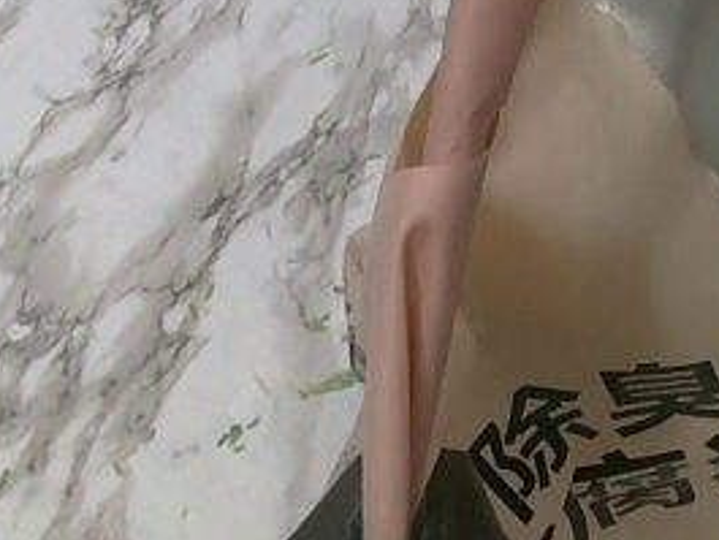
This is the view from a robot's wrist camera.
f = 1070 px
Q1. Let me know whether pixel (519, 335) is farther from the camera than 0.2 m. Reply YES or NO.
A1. NO

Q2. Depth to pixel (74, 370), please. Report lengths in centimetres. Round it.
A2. 45 cm

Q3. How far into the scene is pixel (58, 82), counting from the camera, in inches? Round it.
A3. 21 in

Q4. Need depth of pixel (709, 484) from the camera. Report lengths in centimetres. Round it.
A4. 19 cm

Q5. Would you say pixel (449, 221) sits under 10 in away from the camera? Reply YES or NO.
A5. YES

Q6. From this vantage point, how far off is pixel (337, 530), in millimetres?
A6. 108 mm

